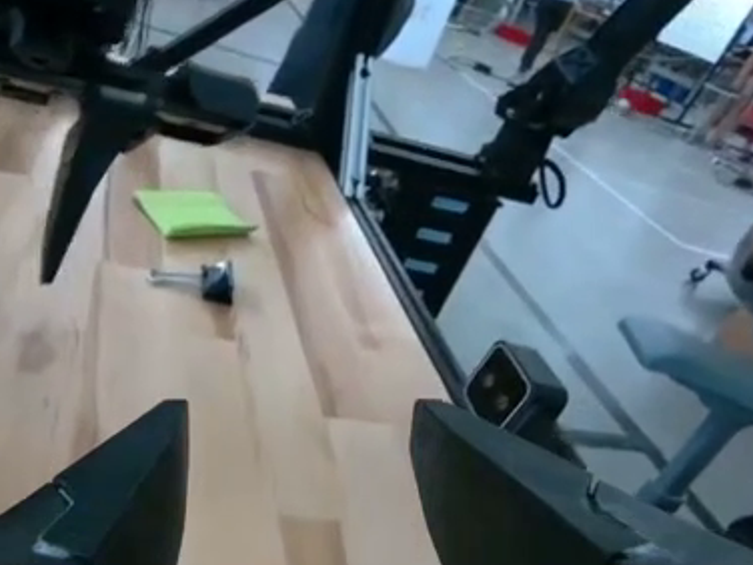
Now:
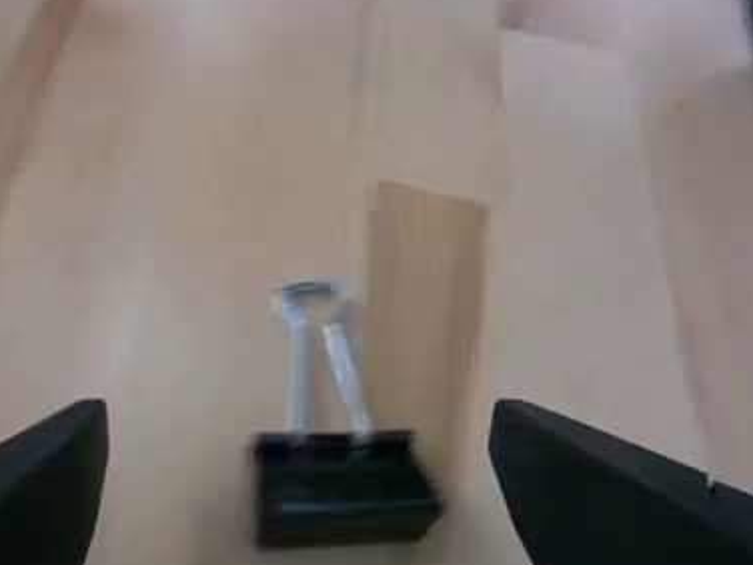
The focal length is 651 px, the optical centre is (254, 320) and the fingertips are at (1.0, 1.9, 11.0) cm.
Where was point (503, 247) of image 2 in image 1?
[353, 545]
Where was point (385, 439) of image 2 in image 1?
out of view
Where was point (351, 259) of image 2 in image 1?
[278, 564]
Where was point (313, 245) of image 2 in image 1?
[256, 556]
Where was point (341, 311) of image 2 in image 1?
out of view
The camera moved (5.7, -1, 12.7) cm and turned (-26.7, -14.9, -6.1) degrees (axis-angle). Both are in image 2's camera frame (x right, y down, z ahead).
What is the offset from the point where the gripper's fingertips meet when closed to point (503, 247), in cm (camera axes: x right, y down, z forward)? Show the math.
Match in image 1: (353, 545)
Lens distortion: small, but there's too little parallax to triangulate reliably
Depth: about 16.8 cm
Right of the camera = (x - centre x) * depth / focal length = (503 - 254) * 16.8 / 651 = 6.4 cm
Down from the camera = (y - centre y) * depth / focal length = (247 - 320) * 16.8 / 651 = -1.9 cm
From the fingertips = (right, down, depth) - fingertips = (6.4, -1.9, 16.8) - (1.0, 1.9, 11.0) = (5.4, -3.8, 5.8) cm
Would the fingertips close on that exact spot? no
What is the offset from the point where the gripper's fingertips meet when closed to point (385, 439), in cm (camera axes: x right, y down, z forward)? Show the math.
Match in image 1: out of view, so can't triangulate
Depth: about 13.2 cm
Right of the camera = (x - centre x) * depth / focal length = (385 - 254) * 13.2 / 651 = 2.7 cm
Down from the camera = (y - centre y) * depth / focal length = (439 - 320) * 13.2 / 651 = 2.4 cm
From the fingertips = (right, down, depth) - fingertips = (2.7, 2.4, 13.2) - (1.0, 1.9, 11.0) = (1.7, 0.5, 2.2) cm
Would the fingertips close on that exact spot? no
